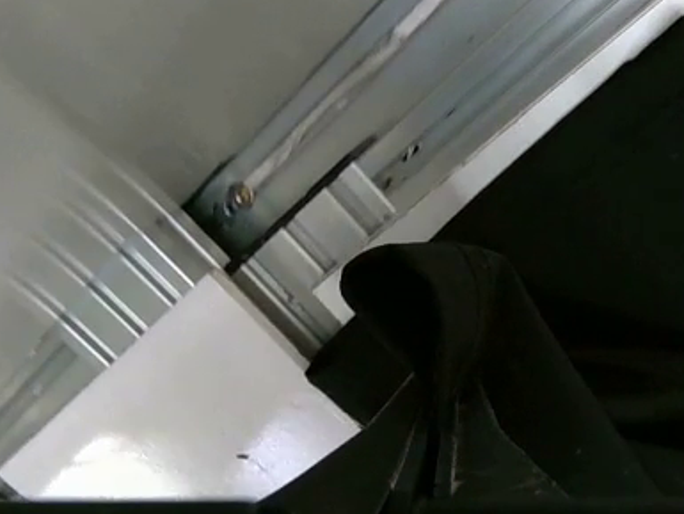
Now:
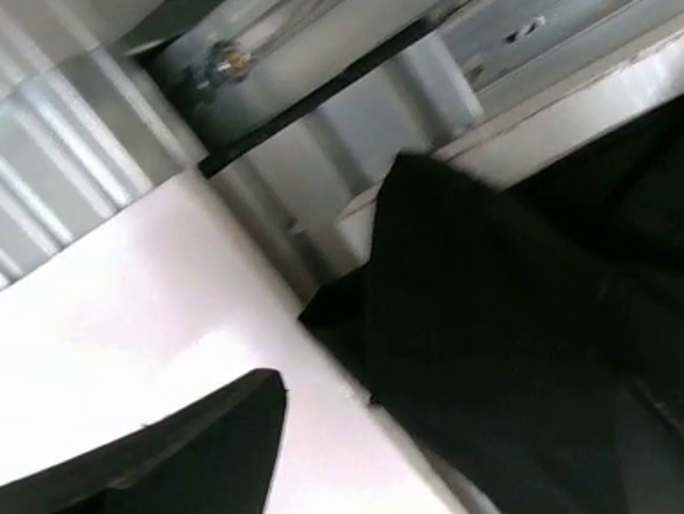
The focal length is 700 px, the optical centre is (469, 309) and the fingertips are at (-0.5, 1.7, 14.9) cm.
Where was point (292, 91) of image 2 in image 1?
[279, 210]
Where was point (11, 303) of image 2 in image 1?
[113, 379]
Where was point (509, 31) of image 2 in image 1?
[402, 153]
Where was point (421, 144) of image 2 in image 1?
[362, 232]
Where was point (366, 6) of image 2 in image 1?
[320, 149]
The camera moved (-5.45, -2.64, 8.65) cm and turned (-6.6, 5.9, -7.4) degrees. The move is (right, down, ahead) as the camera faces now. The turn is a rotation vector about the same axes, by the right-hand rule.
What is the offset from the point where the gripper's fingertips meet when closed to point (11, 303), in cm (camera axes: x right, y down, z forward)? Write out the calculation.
In image 1: (113, 379)
Lens distortion: small
With the camera's turn undone = (113, 379) rotated by (6.6, -5.9, 7.4) degrees = (16, 246)
Shift in y = 246 − 303 = -57 px
Pixels from centre = 246 − 309 = -63 px
Depth = (focal length × move down − pixels from centre × move ahead) ÷ shift = (700 × (-2.64) − (-63) × 8.65) ÷ (-57) = (-1848 − (-544.95)) ÷ (-57) = -1303.05 ÷ (-57) = 22.9 cm
Right of the camera ≈ -15.2 cm
Down from the camera ≈ -0.2 cm
From the fingertips = (right, down, depth) − fingertips = (-15.2, -0.2, 22.9) − (-0.5, 1.7, 14.9) = (-14.7, -1.9, 8.0) cm
Between the fingers? no
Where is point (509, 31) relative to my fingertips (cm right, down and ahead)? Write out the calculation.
In image 1: (402, 153)
Lens distortion: small
With the camera's turn undone = (402, 153) rotated by (6.6, -5.9, 7.4) degrees = (352, 50)
Shift in x = 352 − 509 = -157 px
Pixels from centre = 352 − 469 = -117 px
Depth = (focal length × move right − pixels from centre × move ahead) ÷ shift = (700 × (-5.45) − (-117) × 8.65) ÷ (-157) = (-3815 − (-1012.05)) ÷ (-157) = -2802.95 ÷ (-157) = 17.9 cm
Right of the camera = (x − centre x) × depth ÷ focal length = (509 − 469) × 17.9 ÷ 700 = 1.0 cm
Down from the camera = (y − centre y) × depth ÷ focal length = (31 − 309) × 17.9 ÷ 700 = -7.1 cm
From the fingertips = (right, down, depth) − fingertips = (1.0, -7.1, 17.9) − (-0.5, 1.7, 14.9) = (1.5, -8.8, 3.0) cm
Between the fingers? no
